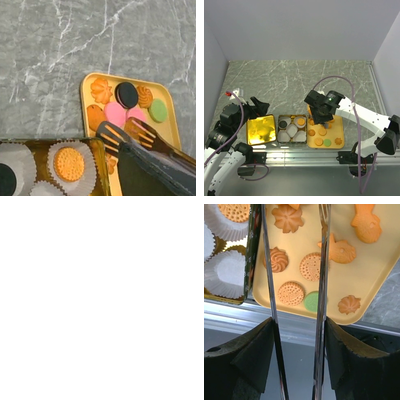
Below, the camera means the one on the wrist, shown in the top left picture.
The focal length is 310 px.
Checking: how far is the surface at <7, 120> from the orange cookie at <69, 164>? Approximately 4.1in
how about the orange cookie at <69, 164>, is it farther than 40in from the camera
Yes or no? No
Say the depth of the surface at <43, 181>. Approximately 15.2in
What distance separates the surface at <42, 70> from the camera? Approximately 18.4in
Checking: how far is the black cookie at <2, 181> from my camera right now? Approximately 14.0in
How far back from the lens is the surface at <25, 107>? Approximately 16.9in
Work out how far the surface at <7, 120> is from the camera's viewpoint. Approximately 15.9in
